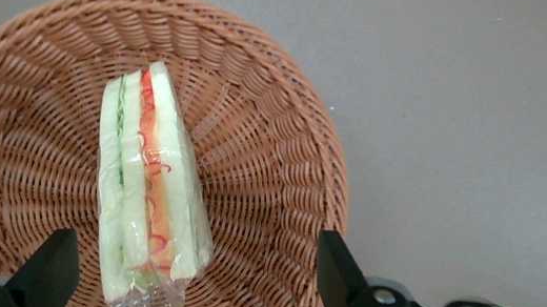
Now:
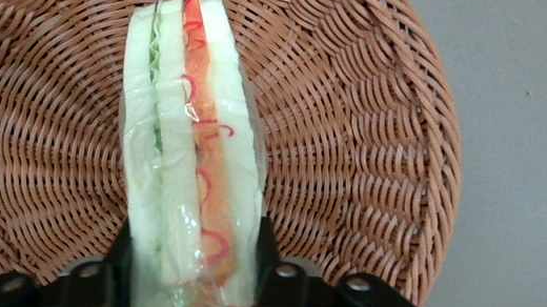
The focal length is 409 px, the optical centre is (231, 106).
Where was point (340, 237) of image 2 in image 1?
[277, 236]
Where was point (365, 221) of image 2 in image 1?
[292, 221]
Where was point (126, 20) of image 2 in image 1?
[102, 90]
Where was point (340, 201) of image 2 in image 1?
[274, 208]
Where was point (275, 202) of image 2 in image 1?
[224, 213]
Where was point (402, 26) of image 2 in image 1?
[293, 80]
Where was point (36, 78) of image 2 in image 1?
[37, 137]
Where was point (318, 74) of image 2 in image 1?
[246, 115]
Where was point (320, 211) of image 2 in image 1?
[259, 218]
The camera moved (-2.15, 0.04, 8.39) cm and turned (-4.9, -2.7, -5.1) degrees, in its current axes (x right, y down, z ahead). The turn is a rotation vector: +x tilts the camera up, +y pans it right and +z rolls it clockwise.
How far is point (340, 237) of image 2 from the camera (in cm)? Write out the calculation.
Match in image 1: (277, 236)
Lens distortion: small
Without the rotation = (277, 236) rotated by (4.9, 2.7, 5.1) degrees = (285, 203)
Disparity in x = 285 - 340 = -55 px
Pixels from centre = 285 - 231 = 54 px
Depth = (focal length * move right - pixels from centre * move ahead) / disparity = (409 * (-2.15) - 54 * 8.39) / (-55) = (-879.35 - 453.06) / (-55) = -1332.41 / (-55) = 24.2 cm
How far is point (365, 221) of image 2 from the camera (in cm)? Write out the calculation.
Match in image 1: (292, 221)
Lens distortion: small
Without the rotation = (292, 221) rotated by (4.9, 2.7, 5.1) degrees = (302, 191)
Disparity in x = 302 - 365 = -63 px
Pixels from centre = 302 - 231 = 71 px
Depth = (focal length * move right - pixels from centre * move ahead) / disparity = (409 * (-2.15) - 71 * 8.39) / (-63) = (-879.35 - 595.69) / (-63) = -1475.04 / (-63) = 23.4 cm
